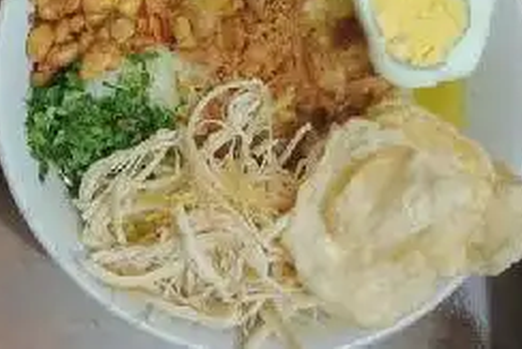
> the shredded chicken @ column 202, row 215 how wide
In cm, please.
roughly 6.9 cm
